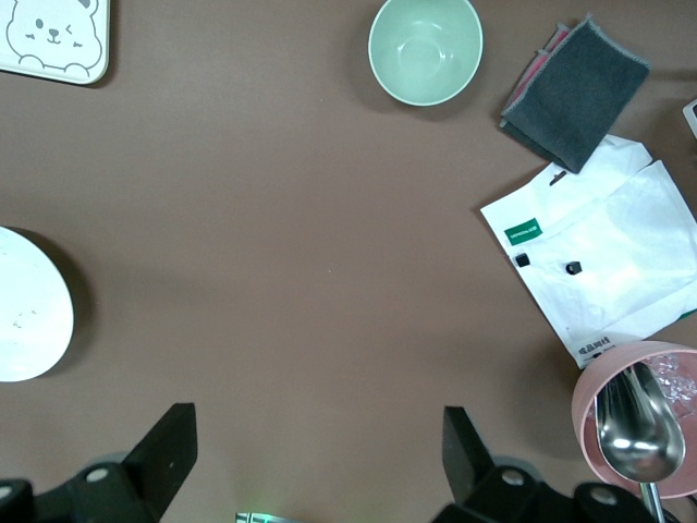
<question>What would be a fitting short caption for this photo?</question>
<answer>Robot gripper above a cluttered tabletop</answer>
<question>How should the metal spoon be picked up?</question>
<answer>Grip it gently and lift it straight up so the pink container it rests in doesn't tip over.</answer>
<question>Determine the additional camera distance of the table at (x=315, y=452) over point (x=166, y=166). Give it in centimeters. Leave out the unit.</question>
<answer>8.7</answer>
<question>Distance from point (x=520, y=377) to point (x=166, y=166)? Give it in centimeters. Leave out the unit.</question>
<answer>55.1</answer>
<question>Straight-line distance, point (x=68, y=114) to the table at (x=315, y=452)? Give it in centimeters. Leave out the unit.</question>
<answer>56.8</answer>
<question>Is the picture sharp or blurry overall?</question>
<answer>Mostly sharp</answer>
